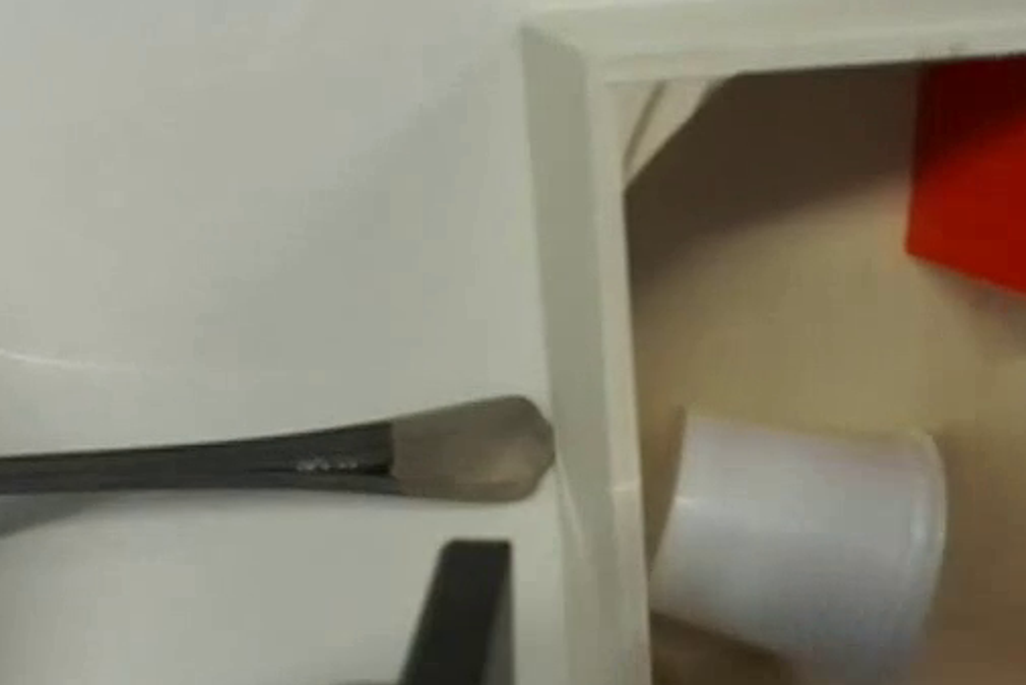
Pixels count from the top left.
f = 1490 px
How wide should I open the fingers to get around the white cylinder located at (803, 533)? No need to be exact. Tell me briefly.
4 centimeters, roughly.
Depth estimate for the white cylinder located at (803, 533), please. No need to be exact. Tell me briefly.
24 centimeters, roughly.
